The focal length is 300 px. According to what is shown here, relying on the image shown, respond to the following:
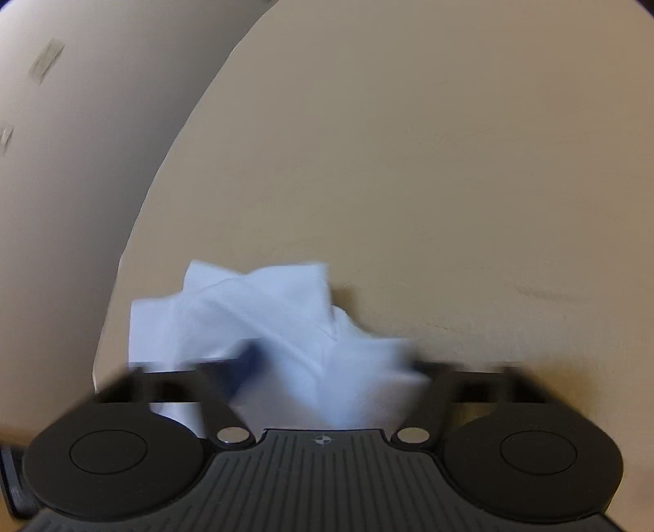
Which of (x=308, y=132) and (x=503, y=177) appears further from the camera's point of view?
(x=308, y=132)

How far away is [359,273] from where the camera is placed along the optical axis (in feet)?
0.61

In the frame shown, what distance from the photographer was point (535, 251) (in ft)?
0.42

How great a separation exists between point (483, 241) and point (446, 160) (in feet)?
0.20

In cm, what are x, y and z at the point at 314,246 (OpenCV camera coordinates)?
(-0.9, -2.2, 21.3)

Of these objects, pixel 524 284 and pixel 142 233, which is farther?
pixel 142 233

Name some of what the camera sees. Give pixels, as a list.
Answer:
- garment (261, 314)

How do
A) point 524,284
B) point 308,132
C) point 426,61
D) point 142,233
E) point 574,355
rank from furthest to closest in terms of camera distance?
point 142,233, point 308,132, point 426,61, point 524,284, point 574,355

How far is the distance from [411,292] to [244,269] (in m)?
0.14

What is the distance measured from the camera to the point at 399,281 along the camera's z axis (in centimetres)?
17.0

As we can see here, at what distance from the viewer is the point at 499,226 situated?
0.14m

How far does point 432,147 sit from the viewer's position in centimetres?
18.0

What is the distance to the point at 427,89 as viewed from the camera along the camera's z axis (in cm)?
19.3

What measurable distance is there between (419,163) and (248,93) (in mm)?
310

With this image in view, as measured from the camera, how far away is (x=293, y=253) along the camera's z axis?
223mm

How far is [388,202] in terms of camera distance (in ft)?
0.62

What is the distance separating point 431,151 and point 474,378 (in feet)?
0.49

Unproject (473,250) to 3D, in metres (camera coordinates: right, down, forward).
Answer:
(0.078, -0.014, 0.149)
